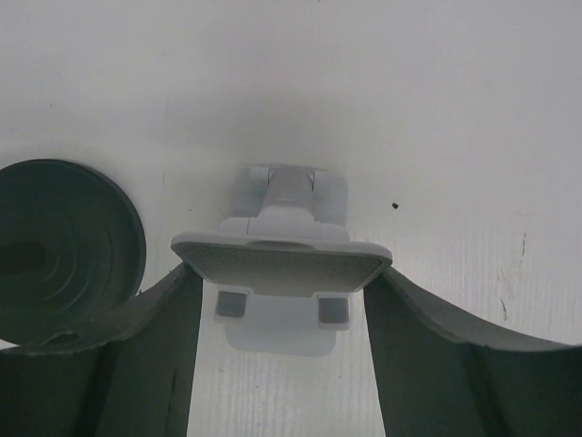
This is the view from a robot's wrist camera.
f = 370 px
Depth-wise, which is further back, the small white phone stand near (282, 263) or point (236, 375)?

point (236, 375)

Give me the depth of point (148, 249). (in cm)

22.7 centimetres

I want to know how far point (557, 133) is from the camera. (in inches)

9.2 inches

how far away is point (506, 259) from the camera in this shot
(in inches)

9.2 inches

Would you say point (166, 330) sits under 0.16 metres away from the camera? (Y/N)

Y

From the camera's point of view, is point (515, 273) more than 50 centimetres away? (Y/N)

N

